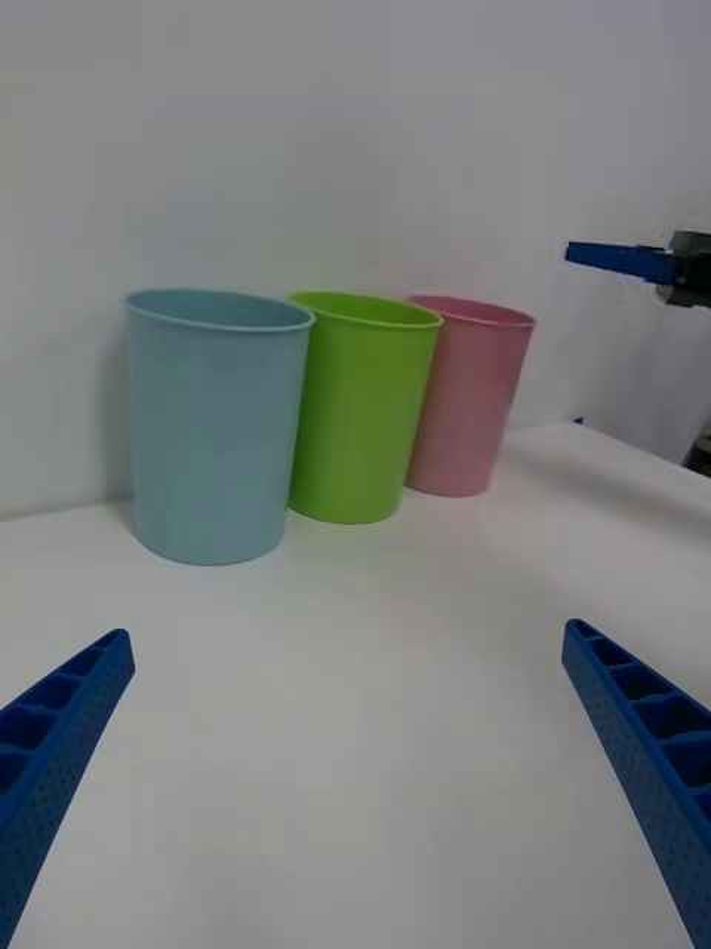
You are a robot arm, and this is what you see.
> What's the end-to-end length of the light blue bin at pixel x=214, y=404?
Estimated 25.2 cm.
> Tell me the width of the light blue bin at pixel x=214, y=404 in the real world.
Best guess: 13.6 cm.
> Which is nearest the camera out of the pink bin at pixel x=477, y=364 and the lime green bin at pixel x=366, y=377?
Pretty sure it's the lime green bin.
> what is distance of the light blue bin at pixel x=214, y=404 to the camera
Close to 44.6 cm.
